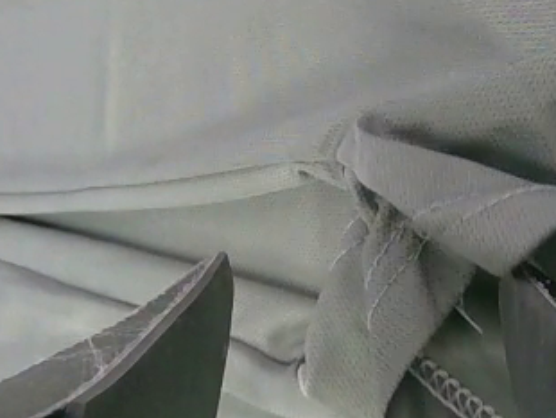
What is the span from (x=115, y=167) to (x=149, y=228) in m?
0.03

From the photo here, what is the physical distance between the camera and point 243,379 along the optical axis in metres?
0.21

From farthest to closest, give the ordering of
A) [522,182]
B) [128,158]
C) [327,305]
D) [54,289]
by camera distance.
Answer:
[54,289] > [128,158] > [327,305] > [522,182]

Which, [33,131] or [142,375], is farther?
[33,131]

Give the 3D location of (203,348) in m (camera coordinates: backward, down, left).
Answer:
(-0.128, 0.025, 0.013)

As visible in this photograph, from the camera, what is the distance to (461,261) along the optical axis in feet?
0.49

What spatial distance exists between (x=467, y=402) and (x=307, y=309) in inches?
2.19

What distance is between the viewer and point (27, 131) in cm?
29.2

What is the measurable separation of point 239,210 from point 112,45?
0.274 feet

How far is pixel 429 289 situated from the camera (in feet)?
0.50

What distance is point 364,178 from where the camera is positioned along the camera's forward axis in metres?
0.16

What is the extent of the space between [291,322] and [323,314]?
0.03m

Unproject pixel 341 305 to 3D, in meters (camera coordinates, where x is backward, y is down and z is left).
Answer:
(-0.171, 0.023, -0.016)

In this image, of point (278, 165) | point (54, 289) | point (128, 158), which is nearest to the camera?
point (278, 165)

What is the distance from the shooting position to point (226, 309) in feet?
0.48

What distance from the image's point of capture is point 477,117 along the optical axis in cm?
15.7

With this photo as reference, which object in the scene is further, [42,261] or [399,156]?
[42,261]

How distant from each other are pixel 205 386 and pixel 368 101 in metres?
0.09

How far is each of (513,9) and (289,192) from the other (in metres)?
0.08

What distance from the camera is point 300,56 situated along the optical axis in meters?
0.20

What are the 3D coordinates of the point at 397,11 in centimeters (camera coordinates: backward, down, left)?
(-17.6, -5.1, -3.1)

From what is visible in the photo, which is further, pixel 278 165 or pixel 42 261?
pixel 42 261

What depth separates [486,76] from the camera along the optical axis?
0.518 feet
